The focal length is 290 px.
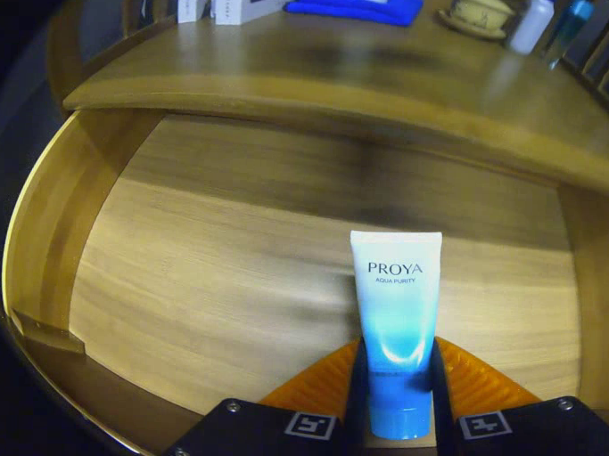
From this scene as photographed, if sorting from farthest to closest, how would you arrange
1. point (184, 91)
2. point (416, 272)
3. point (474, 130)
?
point (184, 91) → point (474, 130) → point (416, 272)

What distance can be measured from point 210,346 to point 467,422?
185mm

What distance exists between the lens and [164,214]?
0.241 metres

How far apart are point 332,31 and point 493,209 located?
0.805 feet

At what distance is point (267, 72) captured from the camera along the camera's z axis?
162 millimetres

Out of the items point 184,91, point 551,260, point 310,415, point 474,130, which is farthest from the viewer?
point 551,260

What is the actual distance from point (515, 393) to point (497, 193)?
236 mm

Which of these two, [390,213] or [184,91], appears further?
[390,213]

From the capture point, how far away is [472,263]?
211 mm

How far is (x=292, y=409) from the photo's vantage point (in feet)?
0.266

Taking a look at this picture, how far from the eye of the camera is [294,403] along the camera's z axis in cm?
8.5

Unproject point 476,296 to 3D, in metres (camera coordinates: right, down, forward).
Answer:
(0.134, 0.066, 0.199)

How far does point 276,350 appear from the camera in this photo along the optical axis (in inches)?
7.55

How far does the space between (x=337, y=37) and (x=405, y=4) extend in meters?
0.142

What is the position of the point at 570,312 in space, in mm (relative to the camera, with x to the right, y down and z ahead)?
(240, 99, 179)

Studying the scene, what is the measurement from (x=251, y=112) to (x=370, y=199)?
134 millimetres

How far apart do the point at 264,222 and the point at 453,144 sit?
0.511 feet

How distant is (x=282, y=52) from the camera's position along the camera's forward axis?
17.8cm

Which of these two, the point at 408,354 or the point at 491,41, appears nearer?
the point at 408,354

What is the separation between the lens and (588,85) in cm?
18.3

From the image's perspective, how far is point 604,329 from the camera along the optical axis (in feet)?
0.451

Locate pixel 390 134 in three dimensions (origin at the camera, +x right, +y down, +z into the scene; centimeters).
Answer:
(4.3, -5.6, 14.1)
